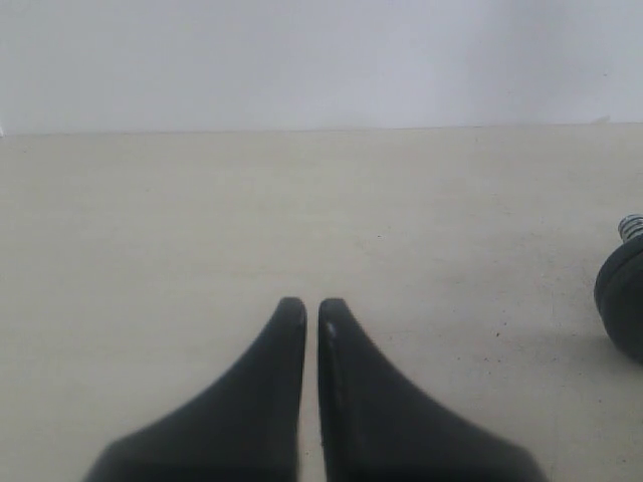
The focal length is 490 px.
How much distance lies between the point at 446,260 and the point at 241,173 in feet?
0.884

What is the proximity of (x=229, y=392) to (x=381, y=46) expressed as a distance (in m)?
0.590

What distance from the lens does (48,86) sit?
2.138 feet

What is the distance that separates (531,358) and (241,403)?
299mm

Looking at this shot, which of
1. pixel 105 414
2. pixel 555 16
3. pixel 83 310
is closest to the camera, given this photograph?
pixel 105 414

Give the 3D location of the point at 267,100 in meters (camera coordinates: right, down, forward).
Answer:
(-0.068, -0.155, 0.651)

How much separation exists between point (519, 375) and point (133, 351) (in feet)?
0.858

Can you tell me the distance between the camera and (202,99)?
654 millimetres

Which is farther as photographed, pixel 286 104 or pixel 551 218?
pixel 286 104

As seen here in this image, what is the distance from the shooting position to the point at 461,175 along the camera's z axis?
1.777 ft

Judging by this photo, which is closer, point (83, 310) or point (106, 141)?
point (83, 310)

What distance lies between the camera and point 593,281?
382 millimetres

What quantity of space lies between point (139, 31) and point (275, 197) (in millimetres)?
284

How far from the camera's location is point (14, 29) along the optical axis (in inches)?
24.22

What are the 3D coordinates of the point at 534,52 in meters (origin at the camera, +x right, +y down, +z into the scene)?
(0.262, -0.202, 0.608)

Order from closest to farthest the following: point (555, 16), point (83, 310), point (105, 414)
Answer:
point (105, 414) → point (83, 310) → point (555, 16)

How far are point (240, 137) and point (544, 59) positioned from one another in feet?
1.297

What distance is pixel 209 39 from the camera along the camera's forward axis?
0.613 metres

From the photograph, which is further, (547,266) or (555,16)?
(555,16)

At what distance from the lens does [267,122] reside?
26.28 inches

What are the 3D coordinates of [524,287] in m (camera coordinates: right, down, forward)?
(0.157, 0.053, 0.382)

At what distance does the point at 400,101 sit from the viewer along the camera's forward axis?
645 millimetres

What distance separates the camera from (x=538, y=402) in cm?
29.8
